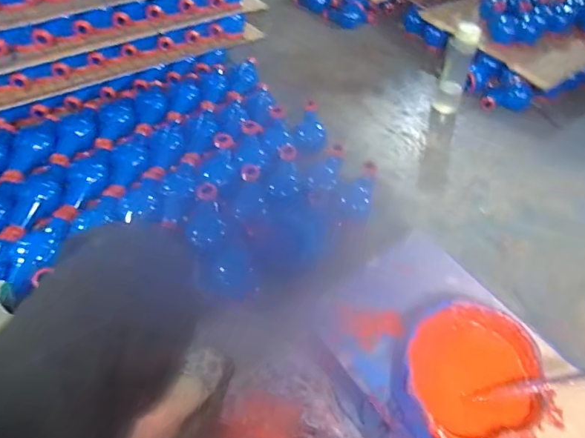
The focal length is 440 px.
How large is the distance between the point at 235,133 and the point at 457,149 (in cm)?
62.4

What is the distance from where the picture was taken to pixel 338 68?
154.0cm

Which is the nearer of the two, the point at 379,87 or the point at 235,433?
the point at 235,433

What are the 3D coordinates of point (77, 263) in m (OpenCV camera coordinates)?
(-0.186, 0.037, 0.412)

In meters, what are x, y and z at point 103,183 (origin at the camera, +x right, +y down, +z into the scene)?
(-0.417, -0.083, 1.034)

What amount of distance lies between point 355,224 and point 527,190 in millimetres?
481

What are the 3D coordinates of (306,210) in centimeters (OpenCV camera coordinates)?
(3.7, -2.2, 101.4)

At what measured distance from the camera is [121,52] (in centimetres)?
122.2

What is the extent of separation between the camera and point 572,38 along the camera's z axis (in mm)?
1365

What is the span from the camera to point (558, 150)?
3.905 feet

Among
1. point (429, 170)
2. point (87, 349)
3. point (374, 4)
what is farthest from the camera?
point (374, 4)

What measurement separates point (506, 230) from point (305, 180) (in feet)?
1.648

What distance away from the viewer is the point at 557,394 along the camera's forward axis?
0.555 m

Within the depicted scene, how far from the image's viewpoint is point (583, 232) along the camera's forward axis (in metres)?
0.940

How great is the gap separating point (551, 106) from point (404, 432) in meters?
1.272

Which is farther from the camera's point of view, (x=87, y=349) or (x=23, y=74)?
(x=23, y=74)

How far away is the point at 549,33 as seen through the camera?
1.376 metres

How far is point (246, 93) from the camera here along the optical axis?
1256mm

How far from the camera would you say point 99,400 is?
1.372 feet

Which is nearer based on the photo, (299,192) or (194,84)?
(299,192)

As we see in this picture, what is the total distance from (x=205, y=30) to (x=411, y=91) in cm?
67.4

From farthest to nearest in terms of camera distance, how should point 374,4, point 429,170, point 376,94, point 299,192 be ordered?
1. point 374,4
2. point 376,94
3. point 429,170
4. point 299,192

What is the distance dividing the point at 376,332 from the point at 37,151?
35.86 inches
